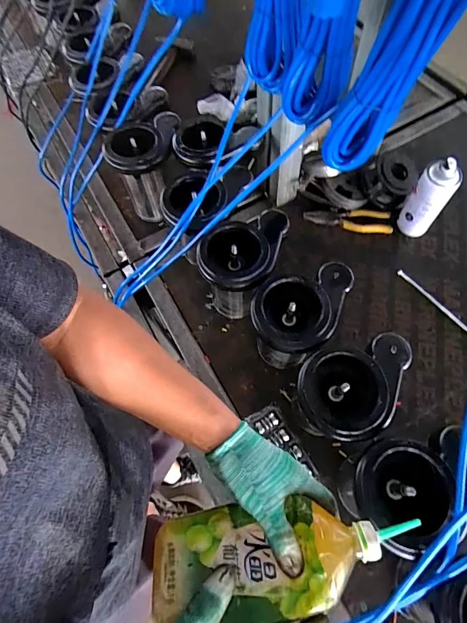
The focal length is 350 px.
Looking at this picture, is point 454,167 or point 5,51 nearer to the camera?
point 454,167

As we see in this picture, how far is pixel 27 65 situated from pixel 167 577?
4.226 feet

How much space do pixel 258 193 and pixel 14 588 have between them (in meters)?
0.747

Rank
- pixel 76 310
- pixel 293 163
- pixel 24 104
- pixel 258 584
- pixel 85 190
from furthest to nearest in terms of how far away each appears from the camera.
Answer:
pixel 24 104 → pixel 85 190 → pixel 293 163 → pixel 76 310 → pixel 258 584

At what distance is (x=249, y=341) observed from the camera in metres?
0.672

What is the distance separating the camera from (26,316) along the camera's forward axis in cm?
33.4

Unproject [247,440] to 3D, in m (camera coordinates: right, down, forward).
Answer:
(0.016, 0.133, 0.384)

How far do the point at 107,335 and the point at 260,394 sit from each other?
0.333 meters

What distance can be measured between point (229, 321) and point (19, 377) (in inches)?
17.60

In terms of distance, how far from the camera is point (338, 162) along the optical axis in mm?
402

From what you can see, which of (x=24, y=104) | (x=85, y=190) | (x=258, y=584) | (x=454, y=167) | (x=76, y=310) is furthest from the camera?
(x=24, y=104)

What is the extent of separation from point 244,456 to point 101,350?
189 millimetres

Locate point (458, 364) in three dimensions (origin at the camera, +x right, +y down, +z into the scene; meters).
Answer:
(0.411, 0.092, 0.630)

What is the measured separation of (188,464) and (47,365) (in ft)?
3.332

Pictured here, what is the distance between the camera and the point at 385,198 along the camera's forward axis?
744 millimetres

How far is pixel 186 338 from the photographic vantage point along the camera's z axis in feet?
2.245

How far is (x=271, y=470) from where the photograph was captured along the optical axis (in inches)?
14.61

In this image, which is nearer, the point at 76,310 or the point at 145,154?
the point at 76,310

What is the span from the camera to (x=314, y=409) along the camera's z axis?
0.445 m

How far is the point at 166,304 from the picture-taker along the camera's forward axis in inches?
28.39

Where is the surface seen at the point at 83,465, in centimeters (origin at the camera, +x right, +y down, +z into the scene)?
(-13.7, 13.8, 34.2)

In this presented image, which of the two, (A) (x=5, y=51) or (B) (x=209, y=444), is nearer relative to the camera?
(B) (x=209, y=444)

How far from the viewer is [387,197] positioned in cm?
74.1
